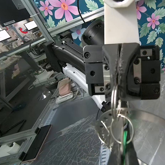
Camera-to-surface at (26, 147) range? A rough figure will do. Write numbers in words.
=> seven hundred eleven millimetres
Camera-to-surface at (142, 3) range? A rough figure will do. Write numbers in words.
=> four hundred eighty-nine millimetres
Camera-to-surface at (27, 154) range? A rough figure will do. Write numbers in words.
=> six hundred sixty-two millimetres
Camera-to-surface at (62, 19) range? A rough figure will do. Write numbers in words.
=> six hundred thirty-six millimetres
Camera-to-surface at (117, 36) range? A rough figure will do. Write numbers in words.
=> one hundred fifty-three millimetres
Camera-to-surface at (35, 158) range? A rough figure will do. Write numbers in words.
=> six hundred seventeen millimetres
Where along the depth axis is the surface at (61, 89), counting from the camera? A rough figure will do. Write numbers in words.
=> nine hundred fourteen millimetres
Say how far the surface at (27, 154) is from the surface at (61, 89). A rough figure will do. Write numbers in words.
=> three hundred seventy-six millimetres
